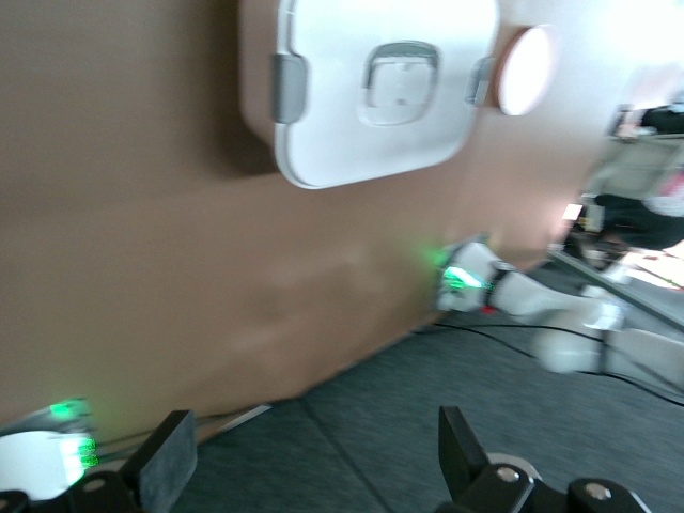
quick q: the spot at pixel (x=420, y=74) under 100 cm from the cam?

yes

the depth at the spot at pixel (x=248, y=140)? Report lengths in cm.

58.1

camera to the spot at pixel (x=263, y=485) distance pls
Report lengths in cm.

81.6

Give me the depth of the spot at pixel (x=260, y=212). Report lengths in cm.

65.5

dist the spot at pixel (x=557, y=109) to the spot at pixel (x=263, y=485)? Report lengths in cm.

116.0

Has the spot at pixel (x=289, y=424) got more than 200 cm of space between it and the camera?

no

